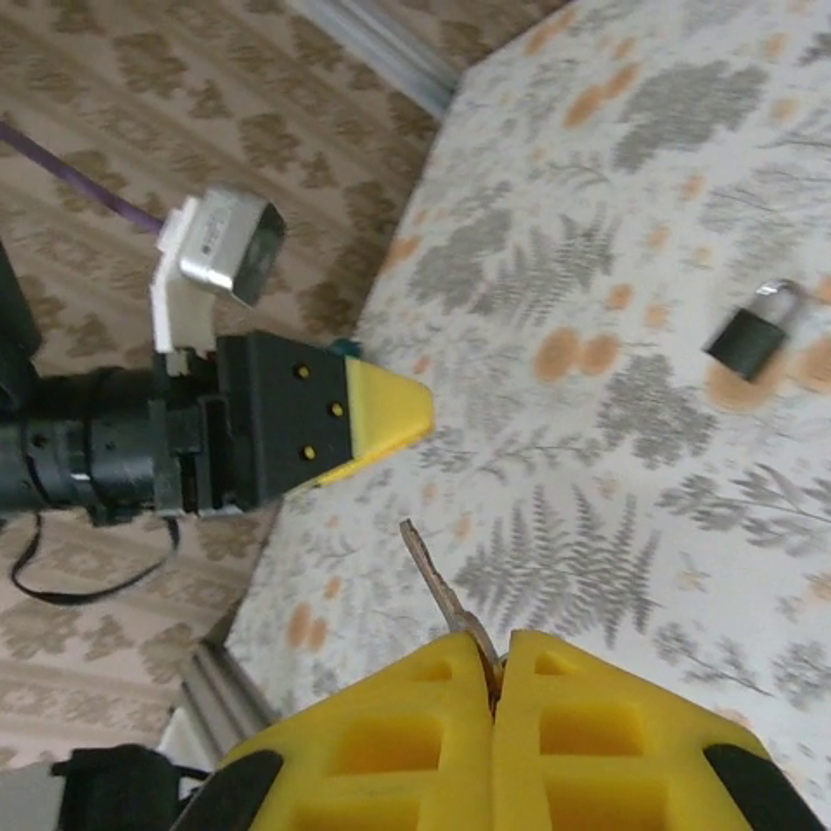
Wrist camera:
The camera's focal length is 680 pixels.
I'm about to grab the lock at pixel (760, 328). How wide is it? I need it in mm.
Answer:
26 mm.
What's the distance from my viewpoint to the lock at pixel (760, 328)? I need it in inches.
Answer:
12.4 in.
